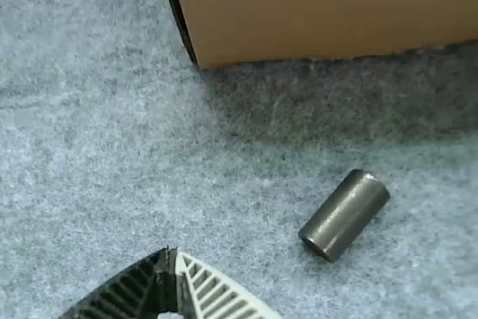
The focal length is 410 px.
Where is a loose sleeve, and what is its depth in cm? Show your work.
Location: (345, 214)
Edge pixels: (313, 250), (376, 178)
Size in pixels = sqrt((376 - 313)^2 + (250 - 178)^2) = 96 px
Physical size ≈ 3.5 cm
Depth = focal length * physical size / size in pixels = 410 * 3.5 / 96 = 14.9 cm
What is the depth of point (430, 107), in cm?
16.0
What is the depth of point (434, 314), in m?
0.156
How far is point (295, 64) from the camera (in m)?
0.167
